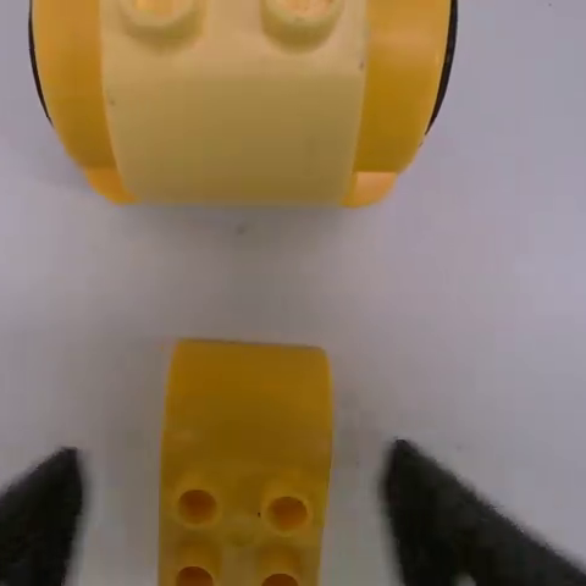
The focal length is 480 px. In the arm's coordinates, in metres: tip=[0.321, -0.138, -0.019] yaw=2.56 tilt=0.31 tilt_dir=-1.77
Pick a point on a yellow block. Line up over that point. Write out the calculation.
Yellow block: at (244, 473)
Where the gripper would land: (235, 470)
Error right in the image ≈ 0.003 m
Error up in the image ≈ 0.005 m
Image right, in the arm's axes = (cos(yaw), sin(yaw)) = (cos(2.56), sin(2.56)) = (-0.836, 0.549)
Image up, in the arm's axes = (-sin(yaw), cos(yaw)) = (-0.549, -0.836)
Move = error right × image right + error up × image up = 0.003 × (-0.836, 0.549) + 0.005 × (-0.549, -0.836) = (-0.005, -0.003) m
Goal = tip + move = (0.321, -0.138) + (-0.005, -0.003) = (0.316, -0.141) m
Length of the move = √((-0.005)² + (-0.003)²) = 0.006 m
Already lined up (within 0.02 m)? 0.006 < 0.02, so yes
